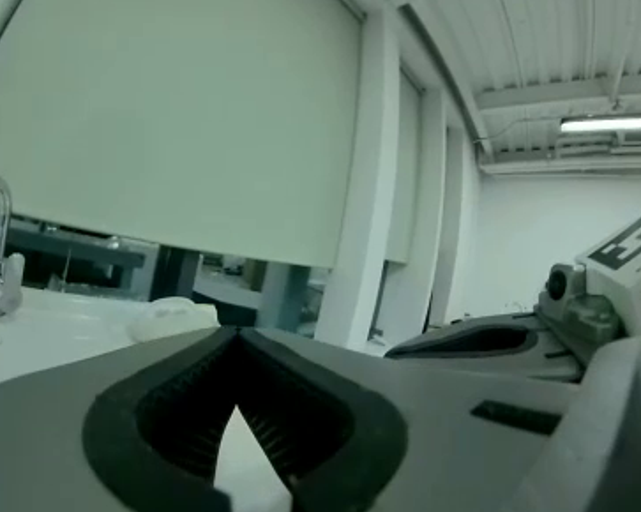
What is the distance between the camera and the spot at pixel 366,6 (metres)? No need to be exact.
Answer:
Approx. 1.31 metres
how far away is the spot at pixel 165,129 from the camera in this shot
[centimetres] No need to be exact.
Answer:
Approx. 63 centimetres
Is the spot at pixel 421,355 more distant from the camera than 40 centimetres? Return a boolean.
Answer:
False
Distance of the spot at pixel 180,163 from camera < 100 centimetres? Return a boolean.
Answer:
True
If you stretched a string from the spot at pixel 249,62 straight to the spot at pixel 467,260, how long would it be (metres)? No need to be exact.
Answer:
Approx. 3.43 metres
